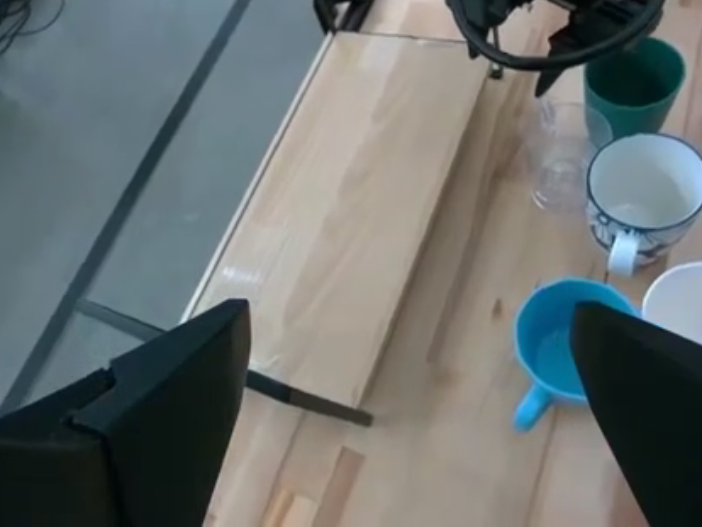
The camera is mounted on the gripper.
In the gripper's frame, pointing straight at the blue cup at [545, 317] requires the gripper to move down.
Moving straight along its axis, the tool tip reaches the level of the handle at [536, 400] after 9 inches.
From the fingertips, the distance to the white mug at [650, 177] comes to 15 inches.
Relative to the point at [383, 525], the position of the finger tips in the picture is higher.
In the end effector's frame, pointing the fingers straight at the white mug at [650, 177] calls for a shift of 8 inches to the right and 2 inches down.
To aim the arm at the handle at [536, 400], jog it 4 inches to the right and 8 inches down.
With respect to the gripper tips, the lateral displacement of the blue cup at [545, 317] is 5 inches to the right.
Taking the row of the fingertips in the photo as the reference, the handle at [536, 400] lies below it.
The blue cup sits 17 inches from the camera.
